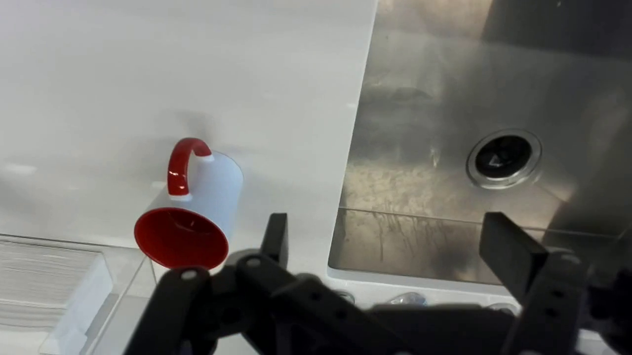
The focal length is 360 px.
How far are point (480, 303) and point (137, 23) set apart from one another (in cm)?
56.9

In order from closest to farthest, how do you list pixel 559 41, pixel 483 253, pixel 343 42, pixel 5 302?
pixel 483 253
pixel 343 42
pixel 5 302
pixel 559 41

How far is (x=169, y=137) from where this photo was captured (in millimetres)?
396

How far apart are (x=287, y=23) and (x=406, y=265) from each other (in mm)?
409

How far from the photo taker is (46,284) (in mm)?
458

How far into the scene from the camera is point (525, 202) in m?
0.650

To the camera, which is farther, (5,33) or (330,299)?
(5,33)

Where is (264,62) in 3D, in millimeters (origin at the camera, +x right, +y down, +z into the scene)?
(-50, -111, 341)

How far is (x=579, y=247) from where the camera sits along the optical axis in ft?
2.255

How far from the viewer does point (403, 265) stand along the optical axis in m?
0.572

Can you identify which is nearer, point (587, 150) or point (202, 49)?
point (202, 49)

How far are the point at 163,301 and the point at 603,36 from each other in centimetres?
63.6

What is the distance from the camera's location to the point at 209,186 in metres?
0.352

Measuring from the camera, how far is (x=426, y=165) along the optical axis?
2.005 feet

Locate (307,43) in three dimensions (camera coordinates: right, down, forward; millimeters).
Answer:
(-10, -124, 329)

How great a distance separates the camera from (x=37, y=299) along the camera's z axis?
442 millimetres

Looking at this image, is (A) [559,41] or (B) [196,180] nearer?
(B) [196,180]

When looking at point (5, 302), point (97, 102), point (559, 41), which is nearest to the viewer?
point (97, 102)

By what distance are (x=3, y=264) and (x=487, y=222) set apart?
0.585 metres

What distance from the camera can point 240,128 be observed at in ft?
1.263

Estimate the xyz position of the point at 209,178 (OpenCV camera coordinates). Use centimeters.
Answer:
(-10.8, -0.1, 36.2)

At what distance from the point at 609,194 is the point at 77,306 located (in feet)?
2.762

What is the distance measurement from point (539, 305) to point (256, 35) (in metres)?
0.308
